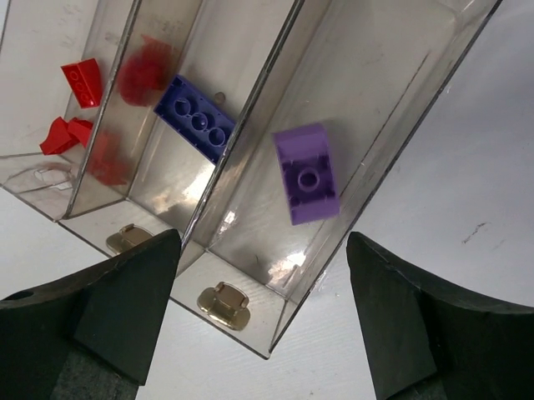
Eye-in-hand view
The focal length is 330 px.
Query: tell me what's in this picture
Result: two black gripper fingers are over clear plastic compartments holding purple, blue and red toy bricks, on a pale surface.
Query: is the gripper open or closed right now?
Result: the gripper is open, with a wide gap between its fingers.
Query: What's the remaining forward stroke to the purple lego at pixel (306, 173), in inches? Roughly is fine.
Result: 2
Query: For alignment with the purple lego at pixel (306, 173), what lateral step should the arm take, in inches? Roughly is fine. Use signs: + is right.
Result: 1
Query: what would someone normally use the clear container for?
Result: it's normally used for storing and sorting small things.
